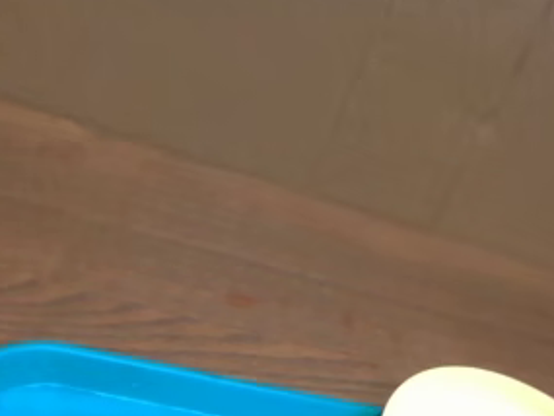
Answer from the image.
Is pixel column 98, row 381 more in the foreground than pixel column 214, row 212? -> yep
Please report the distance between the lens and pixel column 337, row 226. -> 0.608 m
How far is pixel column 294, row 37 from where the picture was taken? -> 0.583 m
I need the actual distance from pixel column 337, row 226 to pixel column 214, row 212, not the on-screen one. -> 0.131 m
